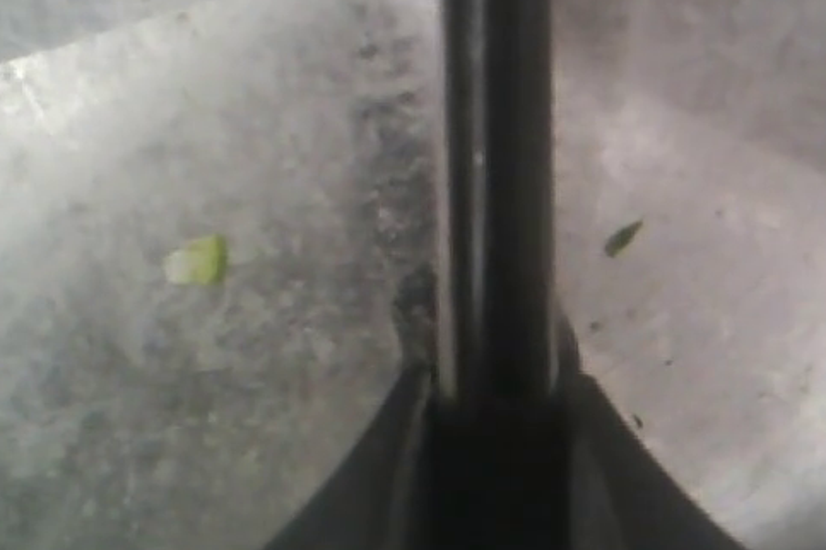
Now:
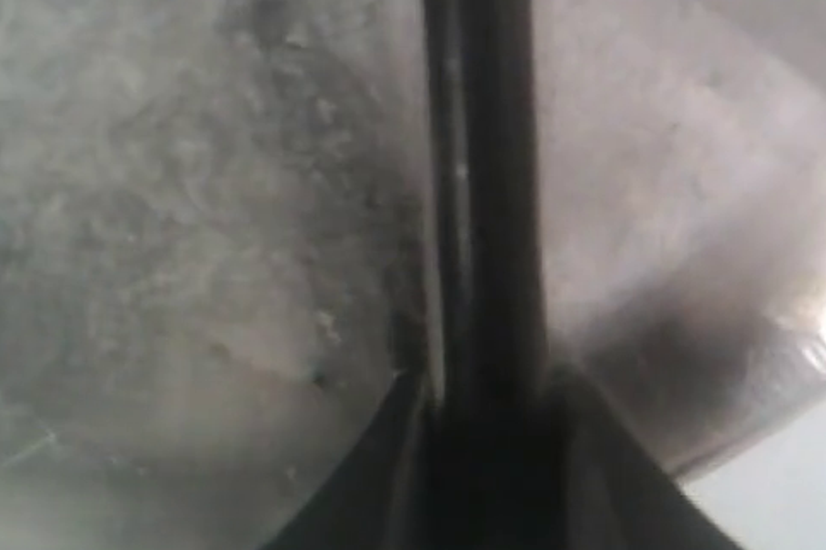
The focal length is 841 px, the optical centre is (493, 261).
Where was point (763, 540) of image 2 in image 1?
out of view
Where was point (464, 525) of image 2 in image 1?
moved
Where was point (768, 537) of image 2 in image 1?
out of view
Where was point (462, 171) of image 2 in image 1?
moved
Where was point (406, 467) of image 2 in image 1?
on the gripper
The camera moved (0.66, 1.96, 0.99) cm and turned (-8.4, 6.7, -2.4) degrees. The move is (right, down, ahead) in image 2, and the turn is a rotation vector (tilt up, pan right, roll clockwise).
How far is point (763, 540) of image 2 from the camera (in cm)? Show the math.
Match in image 1: out of view, so can't triangulate
Depth: about 16.5 cm
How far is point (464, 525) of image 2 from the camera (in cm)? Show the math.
Match in image 1: it moved, so can't triangulate
Depth: about 11.3 cm
